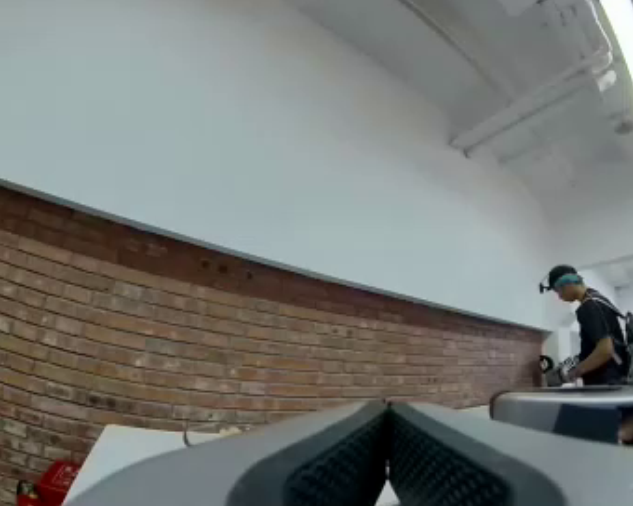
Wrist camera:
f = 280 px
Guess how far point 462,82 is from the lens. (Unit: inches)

Point 462,82 sits about 75.3 inches away.

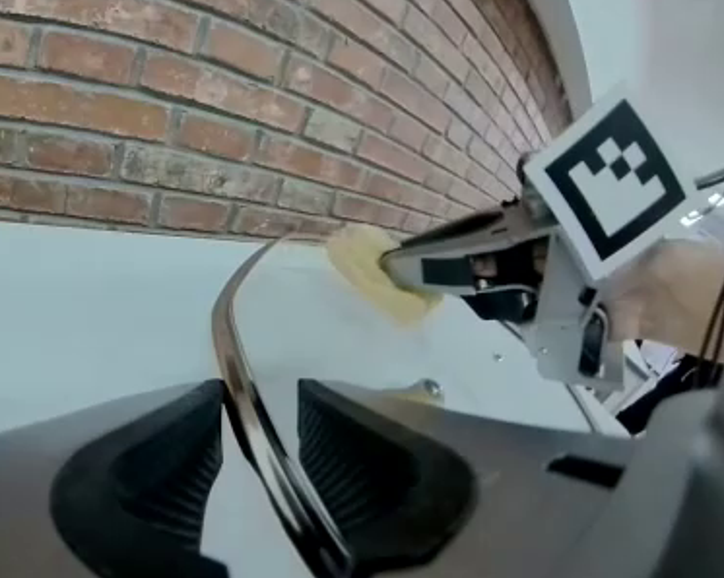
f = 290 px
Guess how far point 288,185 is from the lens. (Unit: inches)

Point 288,185 sits about 17.6 inches away.

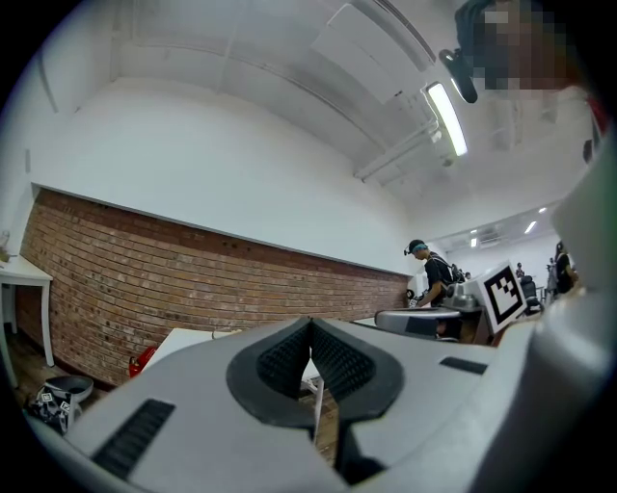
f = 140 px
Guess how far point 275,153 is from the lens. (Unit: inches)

Point 275,153 sits about 53.0 inches away.

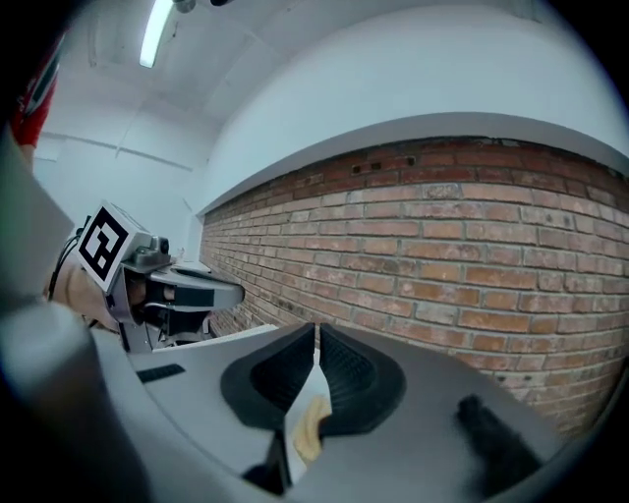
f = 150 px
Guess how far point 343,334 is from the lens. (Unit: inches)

Point 343,334 sits about 3.5 inches away.

